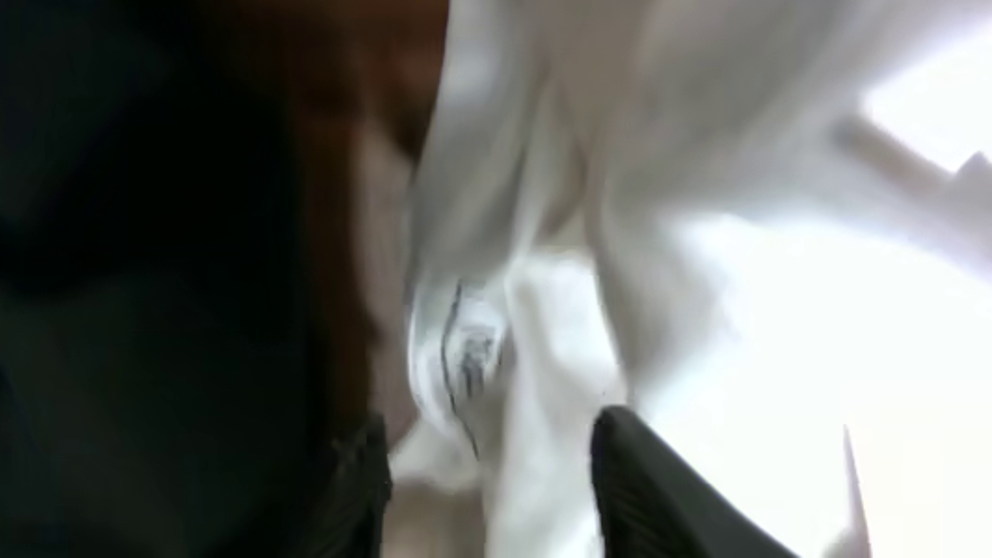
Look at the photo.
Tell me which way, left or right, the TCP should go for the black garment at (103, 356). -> Confirmed: left.
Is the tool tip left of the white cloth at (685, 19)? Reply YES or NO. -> YES
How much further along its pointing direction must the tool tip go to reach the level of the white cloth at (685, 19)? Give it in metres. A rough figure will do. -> 0.03 metres more.
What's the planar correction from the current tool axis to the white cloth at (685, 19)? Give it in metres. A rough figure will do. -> You'd move 0.03 metres to the right and 0.06 metres up.
